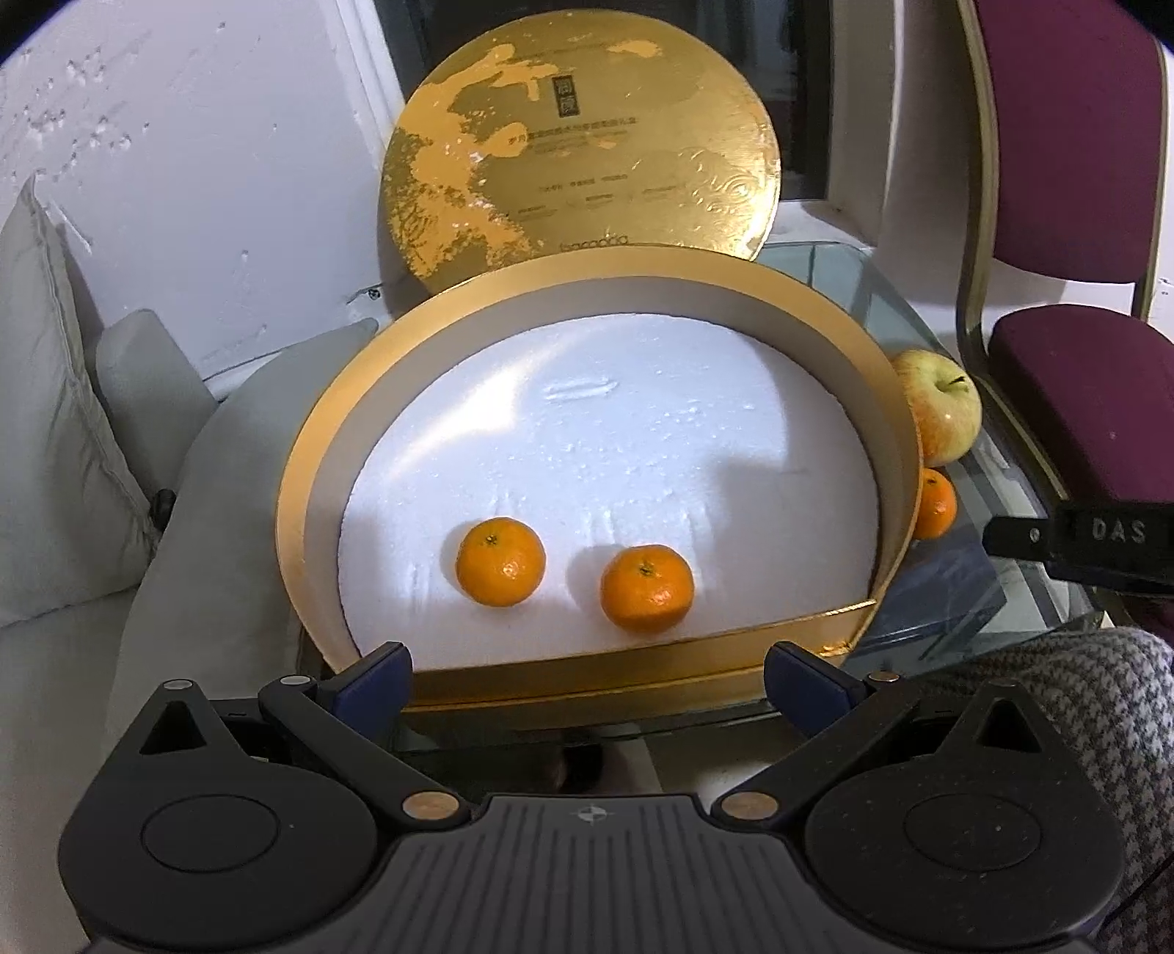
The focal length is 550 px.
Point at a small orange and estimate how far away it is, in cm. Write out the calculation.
Pixel: (499, 558)
Edge pixels: (486, 605), (515, 520)
Size in the image = √((515 - 486)² + (605 - 520)²) = 90 px
Actual size ≈ 4.6 cm
Distance = focal length × actual size / size in the image = 550 × 4.6 / 90 = 28.1 cm
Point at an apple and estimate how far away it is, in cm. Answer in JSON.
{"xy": [943, 398], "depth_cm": 27.6}
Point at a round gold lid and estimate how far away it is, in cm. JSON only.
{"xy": [564, 130], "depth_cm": 39.5}
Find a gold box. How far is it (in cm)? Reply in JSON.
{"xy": [715, 671], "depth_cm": 22.1}
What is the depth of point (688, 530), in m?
0.305
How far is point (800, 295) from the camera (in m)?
0.328
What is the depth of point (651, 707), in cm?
24.4
